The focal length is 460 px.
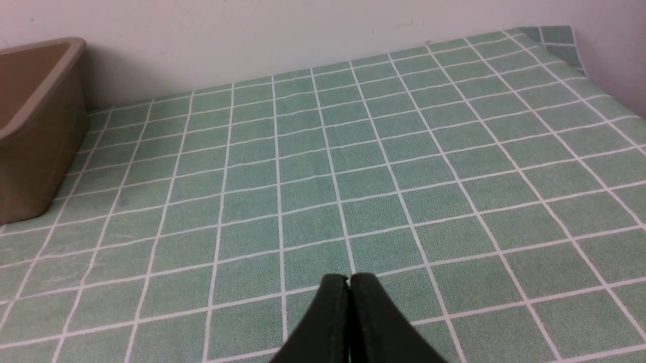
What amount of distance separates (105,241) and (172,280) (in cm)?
7.8

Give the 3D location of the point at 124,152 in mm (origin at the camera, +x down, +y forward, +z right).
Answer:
(-34, 458, -198)

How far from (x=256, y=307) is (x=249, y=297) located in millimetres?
10

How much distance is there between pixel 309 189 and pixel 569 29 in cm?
40.3

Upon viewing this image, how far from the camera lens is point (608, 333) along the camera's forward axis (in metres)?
0.255

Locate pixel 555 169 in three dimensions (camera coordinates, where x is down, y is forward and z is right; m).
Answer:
(-0.013, 0.366, 0.186)

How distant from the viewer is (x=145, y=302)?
30.9cm

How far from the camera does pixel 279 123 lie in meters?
0.464

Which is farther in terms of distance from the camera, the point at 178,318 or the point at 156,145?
the point at 156,145

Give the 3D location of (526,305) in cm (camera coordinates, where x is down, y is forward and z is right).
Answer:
(7.2, 27.5, 12.2)

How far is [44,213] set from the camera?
394mm

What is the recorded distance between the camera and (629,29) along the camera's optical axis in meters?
0.570

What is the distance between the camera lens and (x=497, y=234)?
0.321m

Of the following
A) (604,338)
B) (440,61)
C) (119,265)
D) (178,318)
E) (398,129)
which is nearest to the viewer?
(604,338)

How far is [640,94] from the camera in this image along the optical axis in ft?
2.081

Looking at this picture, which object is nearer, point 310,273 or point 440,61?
point 310,273

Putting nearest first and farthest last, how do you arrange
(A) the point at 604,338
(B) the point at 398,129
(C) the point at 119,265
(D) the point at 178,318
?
(A) the point at 604,338 < (D) the point at 178,318 < (C) the point at 119,265 < (B) the point at 398,129

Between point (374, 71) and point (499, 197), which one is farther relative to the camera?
point (374, 71)

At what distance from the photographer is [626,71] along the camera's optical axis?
1.996 ft

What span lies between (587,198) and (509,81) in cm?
18.4

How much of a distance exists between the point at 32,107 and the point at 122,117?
5.72 inches

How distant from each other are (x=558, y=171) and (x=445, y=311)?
0.546 feet

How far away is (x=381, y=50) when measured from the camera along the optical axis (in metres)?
0.553
